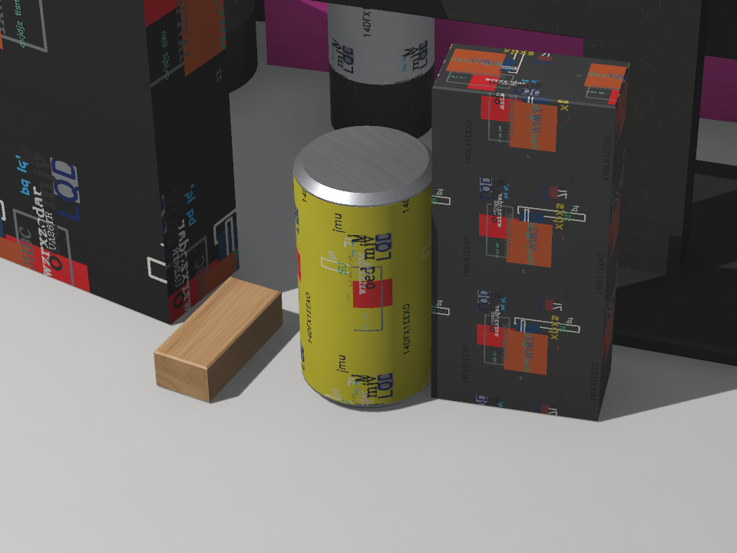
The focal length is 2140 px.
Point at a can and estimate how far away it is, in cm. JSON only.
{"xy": [365, 265], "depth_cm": 97.0}
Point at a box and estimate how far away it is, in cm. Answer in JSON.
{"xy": [526, 227], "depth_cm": 95.9}
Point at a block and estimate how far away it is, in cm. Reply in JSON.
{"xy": [218, 339], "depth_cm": 103.3}
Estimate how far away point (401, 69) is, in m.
1.191
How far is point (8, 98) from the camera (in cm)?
106.2
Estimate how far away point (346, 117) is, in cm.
121.6
